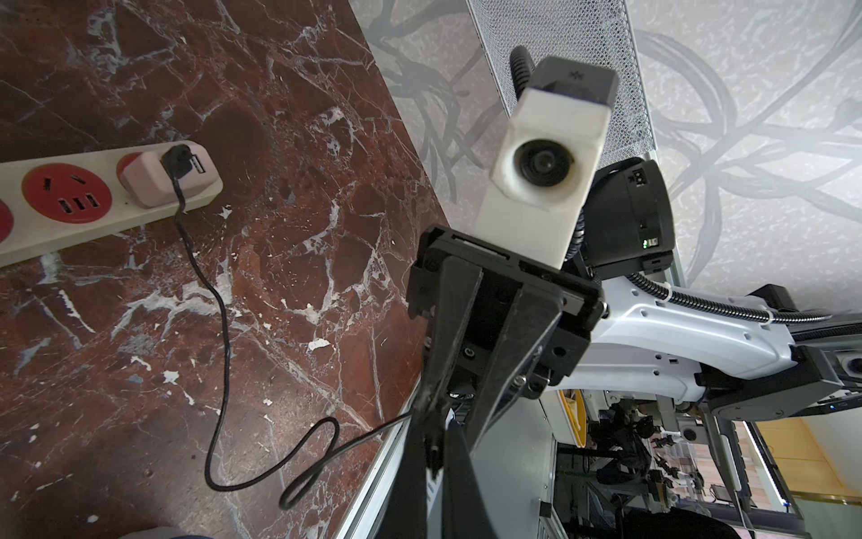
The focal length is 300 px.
the pink plug adapter position wrt fingertips: Left: 186 mm, then up: 50 mm, then forward: 138 mm.
